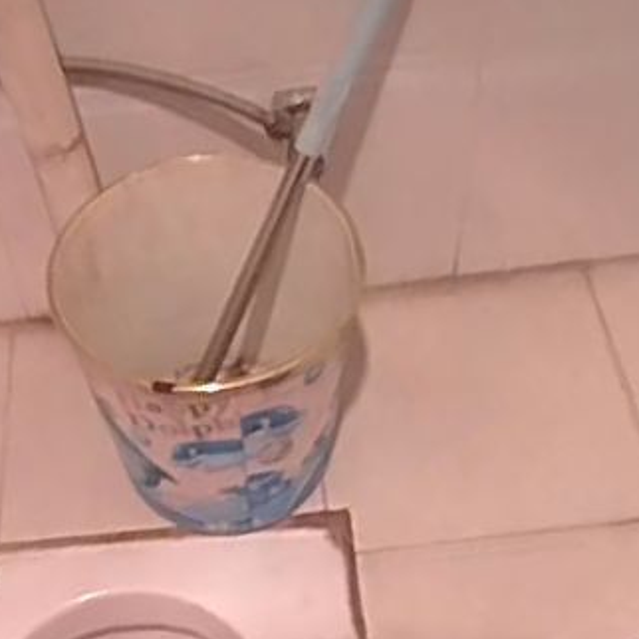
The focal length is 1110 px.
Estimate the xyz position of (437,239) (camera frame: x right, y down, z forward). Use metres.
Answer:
(0.123, -0.084, 1.185)

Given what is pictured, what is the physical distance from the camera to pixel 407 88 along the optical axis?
104.1 centimetres

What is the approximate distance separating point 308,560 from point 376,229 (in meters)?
0.344

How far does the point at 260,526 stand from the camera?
1057 millimetres

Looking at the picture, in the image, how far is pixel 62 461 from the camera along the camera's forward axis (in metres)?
1.078

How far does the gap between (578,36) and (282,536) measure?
21.33 inches

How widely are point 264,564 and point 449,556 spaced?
0.561 feet

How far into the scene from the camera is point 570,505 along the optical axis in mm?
1062

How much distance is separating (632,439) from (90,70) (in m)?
0.630

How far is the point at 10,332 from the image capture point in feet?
3.872

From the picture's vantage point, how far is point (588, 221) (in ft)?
4.013

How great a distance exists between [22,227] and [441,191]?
42.5cm

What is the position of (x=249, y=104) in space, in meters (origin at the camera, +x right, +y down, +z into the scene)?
(-0.063, -0.190, 0.982)

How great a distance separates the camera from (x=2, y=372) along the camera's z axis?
1.148m

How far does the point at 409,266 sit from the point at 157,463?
1.303 ft

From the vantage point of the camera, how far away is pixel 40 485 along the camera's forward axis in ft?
3.498

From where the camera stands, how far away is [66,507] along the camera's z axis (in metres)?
1.053

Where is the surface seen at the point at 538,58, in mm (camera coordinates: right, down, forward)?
(201, -241, 1047)
